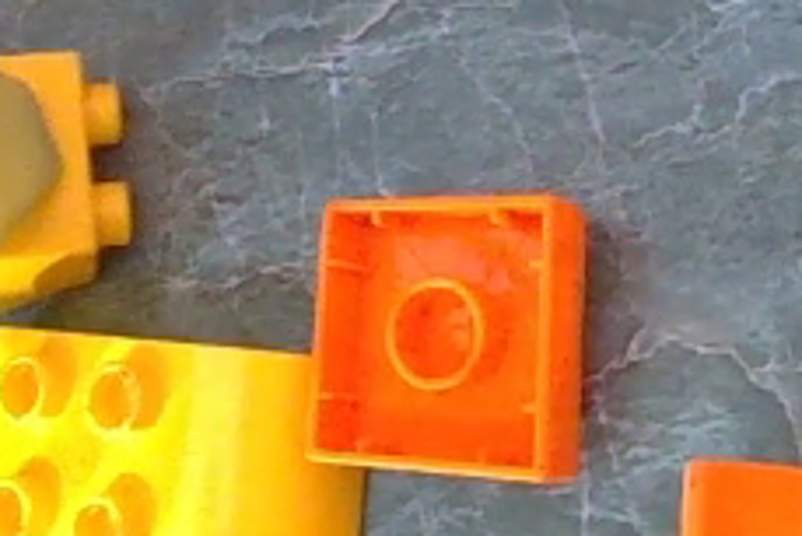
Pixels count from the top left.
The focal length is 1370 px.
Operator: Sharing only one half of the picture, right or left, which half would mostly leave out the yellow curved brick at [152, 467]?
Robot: right
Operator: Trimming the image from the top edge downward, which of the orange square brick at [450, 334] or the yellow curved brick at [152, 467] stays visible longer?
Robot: the yellow curved brick
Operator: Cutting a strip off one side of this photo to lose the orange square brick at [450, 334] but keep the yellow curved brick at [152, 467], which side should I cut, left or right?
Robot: right
